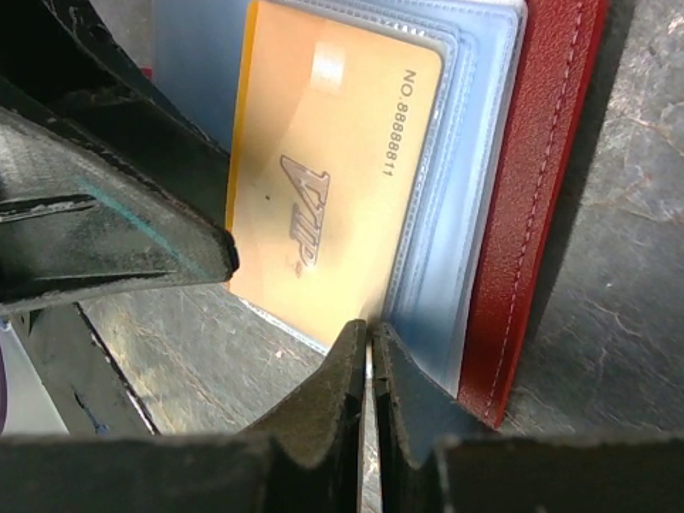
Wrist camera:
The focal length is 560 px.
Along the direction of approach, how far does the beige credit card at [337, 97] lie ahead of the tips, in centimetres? 3.2 centimetres
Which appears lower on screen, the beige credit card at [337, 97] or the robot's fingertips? the robot's fingertips
